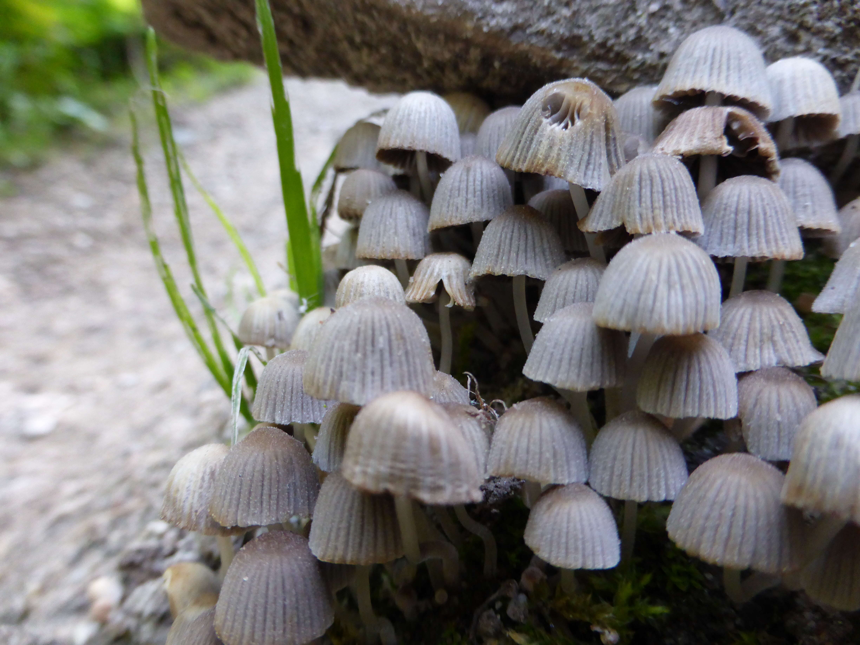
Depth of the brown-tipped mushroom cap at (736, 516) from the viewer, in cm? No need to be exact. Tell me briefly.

About 6 centimetres from the camera.

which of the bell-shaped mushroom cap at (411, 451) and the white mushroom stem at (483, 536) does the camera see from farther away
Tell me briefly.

That would be the white mushroom stem.

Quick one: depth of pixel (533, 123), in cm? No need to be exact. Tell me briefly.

The camera is 7 centimetres from pixel (533, 123).

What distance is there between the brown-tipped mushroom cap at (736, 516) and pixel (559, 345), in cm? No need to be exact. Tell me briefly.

Roughly 2 centimetres in a straight line.

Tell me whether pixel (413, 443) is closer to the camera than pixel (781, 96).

yes

